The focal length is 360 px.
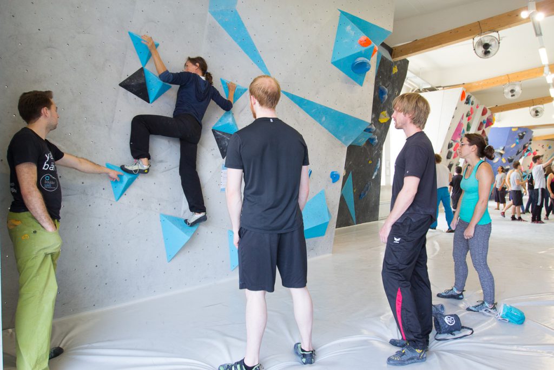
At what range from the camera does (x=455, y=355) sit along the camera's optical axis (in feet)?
6.35

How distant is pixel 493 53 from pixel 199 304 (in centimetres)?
554

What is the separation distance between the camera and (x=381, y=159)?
8.07m

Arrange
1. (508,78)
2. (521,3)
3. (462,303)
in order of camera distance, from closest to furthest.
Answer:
(462,303) → (521,3) → (508,78)

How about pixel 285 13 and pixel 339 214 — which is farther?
pixel 339 214

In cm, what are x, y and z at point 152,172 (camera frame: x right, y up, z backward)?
(-97, 10, -280)

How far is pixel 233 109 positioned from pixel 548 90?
1232cm

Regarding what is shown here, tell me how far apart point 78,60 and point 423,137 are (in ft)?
7.28

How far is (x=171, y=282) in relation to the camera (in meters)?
2.93

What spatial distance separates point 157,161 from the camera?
9.25ft

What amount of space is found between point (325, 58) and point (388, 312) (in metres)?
2.70

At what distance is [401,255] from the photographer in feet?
6.14

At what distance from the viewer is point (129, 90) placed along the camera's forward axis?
103 inches

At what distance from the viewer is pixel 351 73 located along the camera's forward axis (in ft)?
13.9

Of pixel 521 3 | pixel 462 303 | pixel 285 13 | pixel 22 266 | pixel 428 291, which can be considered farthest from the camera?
pixel 521 3

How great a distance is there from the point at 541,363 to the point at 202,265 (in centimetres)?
240

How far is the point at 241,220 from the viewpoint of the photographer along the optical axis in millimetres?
1720

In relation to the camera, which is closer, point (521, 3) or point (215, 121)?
point (215, 121)

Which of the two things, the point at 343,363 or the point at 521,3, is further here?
the point at 521,3

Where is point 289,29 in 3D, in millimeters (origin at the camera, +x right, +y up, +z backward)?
(120, 1536, -3562)

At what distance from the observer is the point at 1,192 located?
2084 mm

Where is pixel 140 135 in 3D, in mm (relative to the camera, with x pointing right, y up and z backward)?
(-981, 355, -2596)

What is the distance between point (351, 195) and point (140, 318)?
5.30 metres
